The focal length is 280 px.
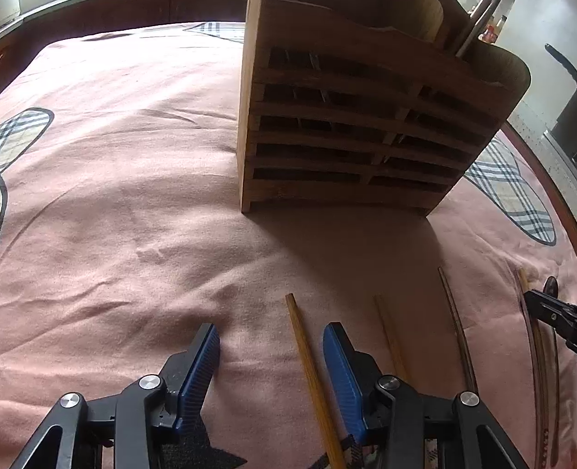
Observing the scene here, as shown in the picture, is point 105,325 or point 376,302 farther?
point 376,302

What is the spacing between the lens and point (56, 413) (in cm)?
4.5

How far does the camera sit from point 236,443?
93 mm

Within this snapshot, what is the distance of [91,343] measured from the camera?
99 mm

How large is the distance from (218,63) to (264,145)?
0.22 m

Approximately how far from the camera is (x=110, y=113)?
0.629 ft

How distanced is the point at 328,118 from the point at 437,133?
2.48 inches

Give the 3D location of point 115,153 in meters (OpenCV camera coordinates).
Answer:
(-0.119, -0.059, 0.165)

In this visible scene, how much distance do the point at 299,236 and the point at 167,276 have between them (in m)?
0.07

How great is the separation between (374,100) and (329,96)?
2.1 centimetres

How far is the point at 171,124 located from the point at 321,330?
179mm

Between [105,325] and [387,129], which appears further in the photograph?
[387,129]

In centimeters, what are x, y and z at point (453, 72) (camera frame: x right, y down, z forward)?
(7.7, -7.6, 9.8)

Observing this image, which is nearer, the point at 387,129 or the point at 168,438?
the point at 168,438

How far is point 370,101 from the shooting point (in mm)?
112

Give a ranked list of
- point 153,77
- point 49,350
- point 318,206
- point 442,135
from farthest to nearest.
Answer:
point 153,77
point 318,206
point 442,135
point 49,350

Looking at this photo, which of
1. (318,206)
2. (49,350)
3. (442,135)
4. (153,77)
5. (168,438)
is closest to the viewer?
(168,438)

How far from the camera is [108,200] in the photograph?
0.14 meters

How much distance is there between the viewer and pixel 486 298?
164 millimetres

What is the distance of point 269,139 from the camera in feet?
0.41

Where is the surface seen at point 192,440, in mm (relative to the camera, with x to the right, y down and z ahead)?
(-38, 84, 89)

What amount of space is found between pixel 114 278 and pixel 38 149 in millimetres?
154

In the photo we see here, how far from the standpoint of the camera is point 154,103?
205 mm
